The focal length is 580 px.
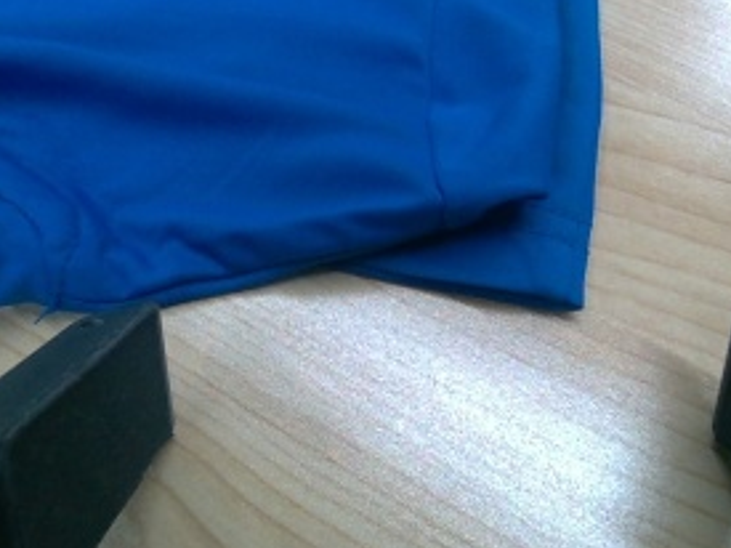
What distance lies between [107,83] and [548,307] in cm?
9.2

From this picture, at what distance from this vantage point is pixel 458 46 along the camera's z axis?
0.425 feet

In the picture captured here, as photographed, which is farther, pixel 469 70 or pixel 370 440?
pixel 469 70

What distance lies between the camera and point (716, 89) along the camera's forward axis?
5.07 inches

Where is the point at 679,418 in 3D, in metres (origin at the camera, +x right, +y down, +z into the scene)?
(0.055, 0.025, 0.098)

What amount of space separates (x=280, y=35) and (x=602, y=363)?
0.323ft

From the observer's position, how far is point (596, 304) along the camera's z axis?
10.8 cm

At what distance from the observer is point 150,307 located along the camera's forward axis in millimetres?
82

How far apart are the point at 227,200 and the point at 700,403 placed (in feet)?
0.297

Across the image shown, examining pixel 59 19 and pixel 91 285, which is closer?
pixel 91 285

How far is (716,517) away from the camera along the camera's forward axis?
0.297ft

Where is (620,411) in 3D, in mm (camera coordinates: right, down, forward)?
(45, 24, 99)

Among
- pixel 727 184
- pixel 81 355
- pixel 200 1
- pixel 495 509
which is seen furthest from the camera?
pixel 200 1

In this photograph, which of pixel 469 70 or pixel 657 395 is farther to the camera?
pixel 469 70

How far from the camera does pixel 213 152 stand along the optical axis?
0.106 metres

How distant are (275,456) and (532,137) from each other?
78 mm

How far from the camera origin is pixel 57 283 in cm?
9.6

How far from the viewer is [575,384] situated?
10.1 centimetres

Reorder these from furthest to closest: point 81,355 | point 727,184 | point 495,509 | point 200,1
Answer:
point 200,1 → point 727,184 → point 495,509 → point 81,355

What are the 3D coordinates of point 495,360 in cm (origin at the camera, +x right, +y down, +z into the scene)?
(2.4, 1.6, 10.4)

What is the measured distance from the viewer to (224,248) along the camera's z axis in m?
0.110

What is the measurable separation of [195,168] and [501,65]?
69 millimetres
